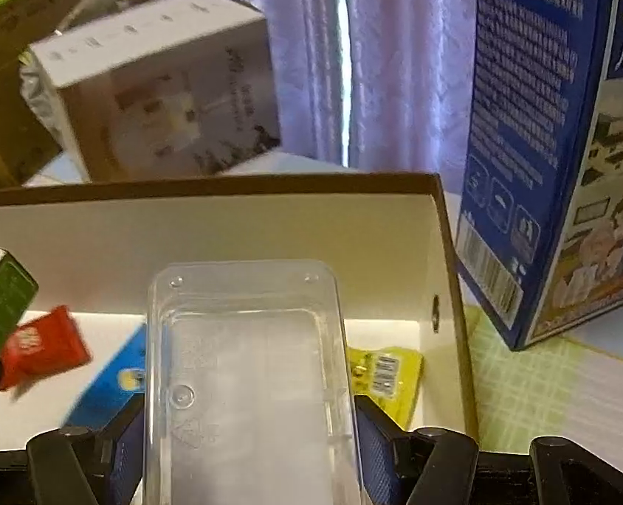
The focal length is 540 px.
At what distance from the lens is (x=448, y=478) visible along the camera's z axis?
3.16 inches

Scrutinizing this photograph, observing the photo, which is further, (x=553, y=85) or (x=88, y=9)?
(x=88, y=9)

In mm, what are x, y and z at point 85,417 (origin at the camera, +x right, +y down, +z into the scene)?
(-138, 102, 312)

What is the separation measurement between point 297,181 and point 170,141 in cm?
20.2

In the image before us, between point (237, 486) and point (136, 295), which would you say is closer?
point (237, 486)

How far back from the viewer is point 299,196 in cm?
29.2

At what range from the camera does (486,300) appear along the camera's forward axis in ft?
1.18

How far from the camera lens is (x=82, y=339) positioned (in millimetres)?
361

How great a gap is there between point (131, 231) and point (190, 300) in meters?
0.18

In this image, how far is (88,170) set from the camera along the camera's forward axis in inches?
16.52

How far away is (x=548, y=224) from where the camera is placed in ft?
0.89

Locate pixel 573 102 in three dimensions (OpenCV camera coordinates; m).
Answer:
(0.118, -0.067, 0.222)

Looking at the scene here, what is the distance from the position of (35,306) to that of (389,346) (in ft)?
0.84

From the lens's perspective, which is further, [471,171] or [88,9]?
[88,9]

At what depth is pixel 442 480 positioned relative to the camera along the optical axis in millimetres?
80

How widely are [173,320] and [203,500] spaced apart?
0.05 m

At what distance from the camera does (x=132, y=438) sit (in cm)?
11.0

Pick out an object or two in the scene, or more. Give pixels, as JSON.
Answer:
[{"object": "clear plastic tray", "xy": [252, 407]}]
